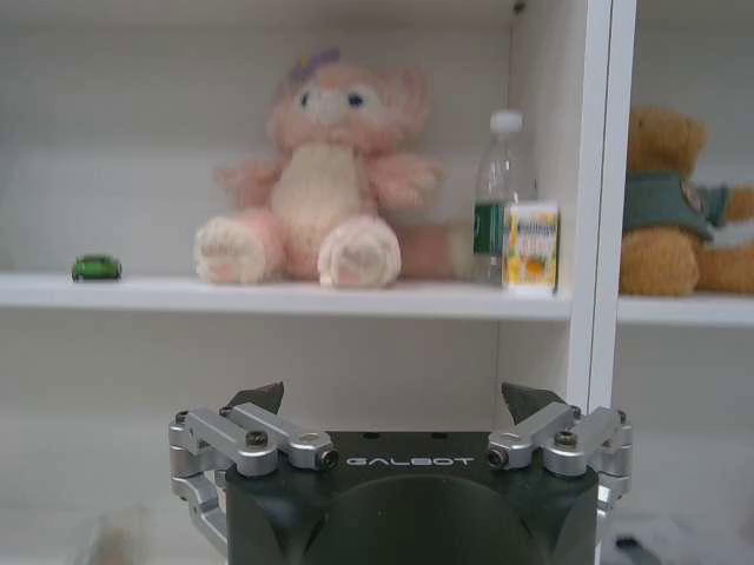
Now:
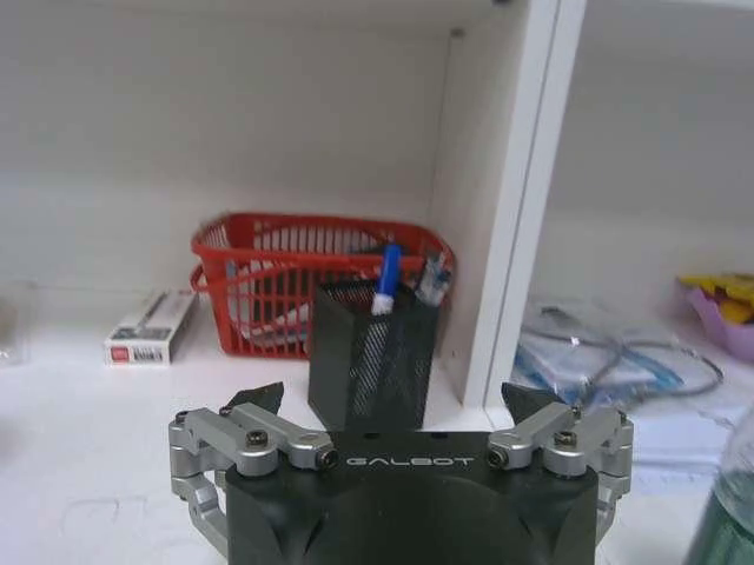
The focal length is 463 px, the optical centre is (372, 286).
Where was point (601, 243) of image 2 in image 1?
[668, 458]
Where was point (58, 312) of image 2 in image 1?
[166, 542]
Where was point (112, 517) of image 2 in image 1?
out of view
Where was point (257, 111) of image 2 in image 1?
[340, 356]
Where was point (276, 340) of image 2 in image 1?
out of view
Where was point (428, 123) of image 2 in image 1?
[487, 359]
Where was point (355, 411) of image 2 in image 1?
out of view
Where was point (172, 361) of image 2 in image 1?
out of view
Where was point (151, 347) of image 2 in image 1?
out of view
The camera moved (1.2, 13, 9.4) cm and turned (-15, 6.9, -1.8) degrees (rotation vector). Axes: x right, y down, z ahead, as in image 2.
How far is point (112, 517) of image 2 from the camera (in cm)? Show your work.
Same point in image 1: out of view, so can't triangulate
Estimated depth ≈ 26.6 cm
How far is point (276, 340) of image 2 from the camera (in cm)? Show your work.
Same point in image 1: out of view, so can't triangulate
Estimated depth ≈ 44.7 cm
